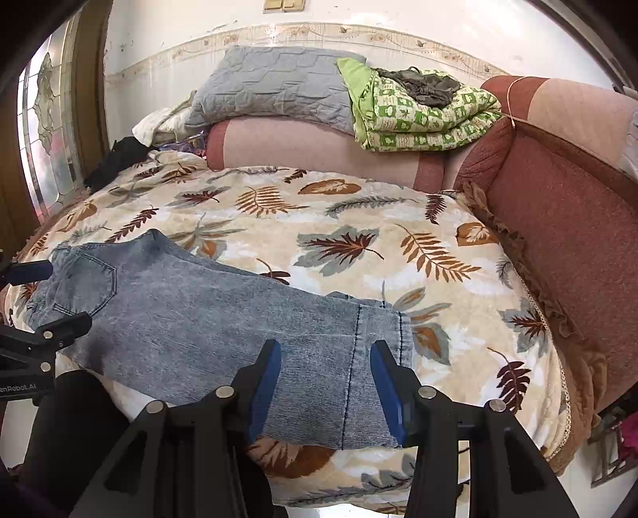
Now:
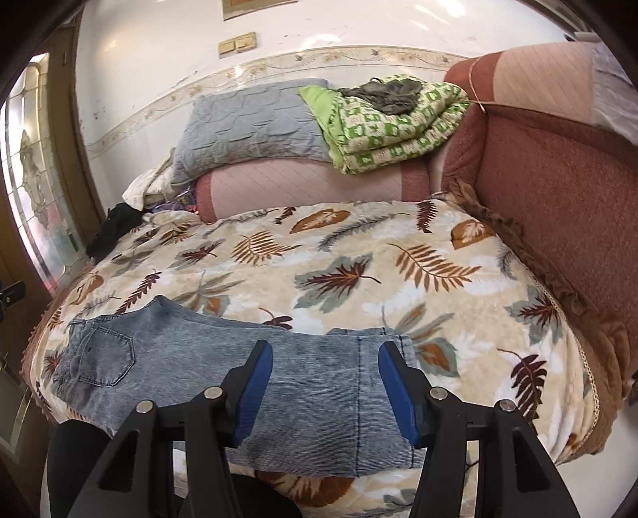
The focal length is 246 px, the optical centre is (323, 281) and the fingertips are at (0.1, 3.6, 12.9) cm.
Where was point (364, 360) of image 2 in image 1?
[362, 329]
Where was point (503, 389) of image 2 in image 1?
[488, 386]
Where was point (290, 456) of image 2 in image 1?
[272, 419]
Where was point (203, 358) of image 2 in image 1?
[191, 298]
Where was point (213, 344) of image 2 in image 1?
[204, 286]
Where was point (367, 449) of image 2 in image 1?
[355, 421]
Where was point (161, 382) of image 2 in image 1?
[141, 319]
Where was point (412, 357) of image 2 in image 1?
[409, 335]
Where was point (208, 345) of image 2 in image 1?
[198, 286]
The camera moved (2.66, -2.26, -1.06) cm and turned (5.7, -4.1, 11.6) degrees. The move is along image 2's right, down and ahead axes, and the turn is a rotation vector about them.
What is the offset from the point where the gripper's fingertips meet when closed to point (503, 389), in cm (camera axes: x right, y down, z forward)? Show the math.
In image 1: (488, 386)
Lens distortion: noticeable, but triangulation still works here
Corrected for the turn = (488, 386) rotated by (-5.7, 4.1, -11.6) degrees = (546, 382)
Parallax in x = 546 - 503 = 43 px
Pixels from centre = 546 - 323 = 223 px
Depth = (focal length * move right - pixels from centre * move ahead) / parallax = (246 * 2.66 - 223 * (-1.06)) / 43 = (654.36 - (-236.38)) / 43 = 890.74 / 43 = 20.7 cm
Right of the camera ≈ 20.8 cm
Down from the camera ≈ 12.5 cm
Offset = (right, down, depth) - fingertips = (20.8, 12.5, 20.7) - (0.1, 3.6, 12.9) = (20.7, 8.9, 7.8) cm
Between the fingers? no
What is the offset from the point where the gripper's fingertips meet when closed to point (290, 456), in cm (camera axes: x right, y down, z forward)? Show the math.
In image 1: (272, 419)
Lens distortion: too large to triangulate
Depth ≈ 19.3 cm
Right of the camera ≈ -3.2 cm
Down from the camera ≈ 17.1 cm
Offset = (right, down, depth) - fingertips = (-3.2, 17.1, 19.3) - (0.1, 3.6, 12.9) = (-3.3, 13.5, 6.4) cm
Between the fingers? no
